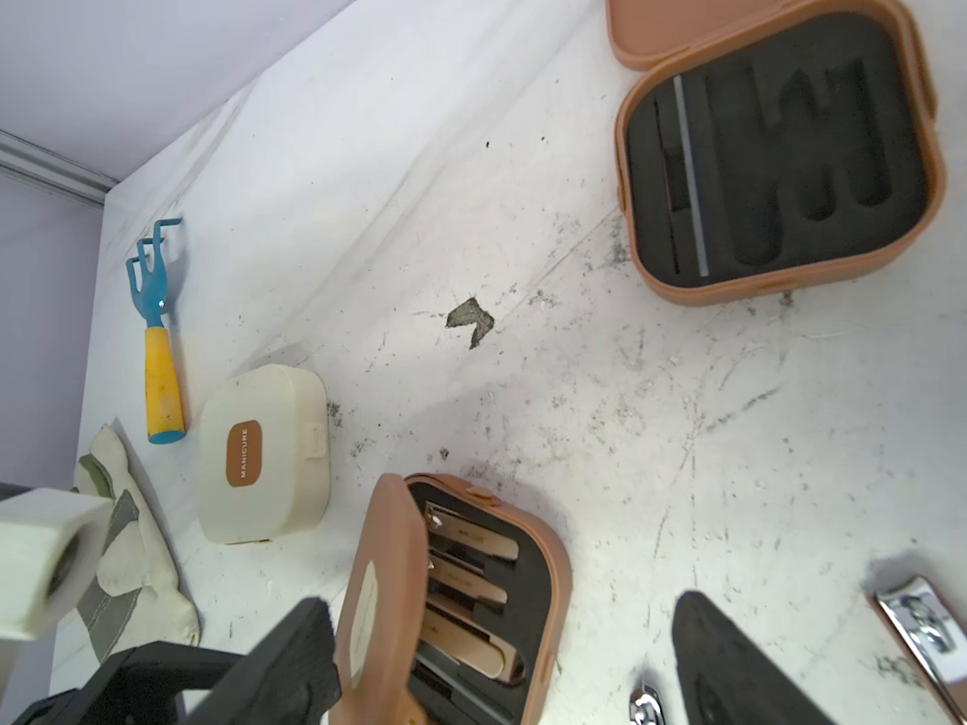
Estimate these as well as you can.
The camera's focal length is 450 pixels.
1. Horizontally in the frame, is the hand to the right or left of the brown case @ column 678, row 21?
Left.
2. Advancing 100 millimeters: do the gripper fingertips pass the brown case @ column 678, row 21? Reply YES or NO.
NO.
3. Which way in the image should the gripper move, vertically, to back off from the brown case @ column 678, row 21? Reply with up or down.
Down.
